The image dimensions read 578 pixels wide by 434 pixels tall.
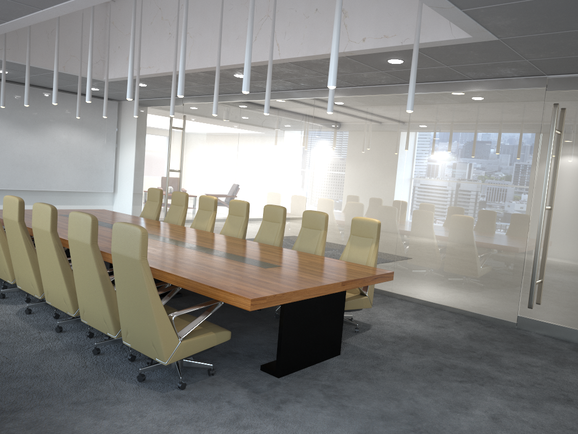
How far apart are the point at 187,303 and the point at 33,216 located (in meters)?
2.46

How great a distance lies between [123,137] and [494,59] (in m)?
10.4

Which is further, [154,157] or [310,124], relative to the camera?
[154,157]

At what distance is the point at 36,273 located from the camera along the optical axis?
561cm

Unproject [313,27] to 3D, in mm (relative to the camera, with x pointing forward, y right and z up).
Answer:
(6638, 326, 2504)

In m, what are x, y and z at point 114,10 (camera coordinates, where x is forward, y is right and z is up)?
(9.87, -3.44, 4.07)

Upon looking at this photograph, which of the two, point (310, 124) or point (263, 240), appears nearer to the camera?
point (263, 240)

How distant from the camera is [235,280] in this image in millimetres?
4628

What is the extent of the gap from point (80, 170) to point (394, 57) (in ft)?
31.5

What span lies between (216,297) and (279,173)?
5.95m

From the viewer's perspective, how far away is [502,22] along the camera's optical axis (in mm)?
4753

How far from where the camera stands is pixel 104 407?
3.87 m

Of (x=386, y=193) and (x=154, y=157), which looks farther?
(x=154, y=157)

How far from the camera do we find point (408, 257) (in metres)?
8.16

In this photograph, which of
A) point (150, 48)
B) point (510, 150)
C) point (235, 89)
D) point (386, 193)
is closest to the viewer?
point (510, 150)

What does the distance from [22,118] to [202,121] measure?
4372 millimetres

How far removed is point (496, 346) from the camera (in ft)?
20.3

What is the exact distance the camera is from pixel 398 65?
22.6ft

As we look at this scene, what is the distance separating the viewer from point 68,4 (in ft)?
17.3

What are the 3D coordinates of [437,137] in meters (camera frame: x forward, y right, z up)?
(7.80, 2.32, 1.24)

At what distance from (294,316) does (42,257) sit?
2739mm

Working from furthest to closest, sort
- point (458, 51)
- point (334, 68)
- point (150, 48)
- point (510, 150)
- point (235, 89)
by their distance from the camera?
point (235, 89)
point (150, 48)
point (510, 150)
point (458, 51)
point (334, 68)

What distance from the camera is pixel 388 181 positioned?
8377mm
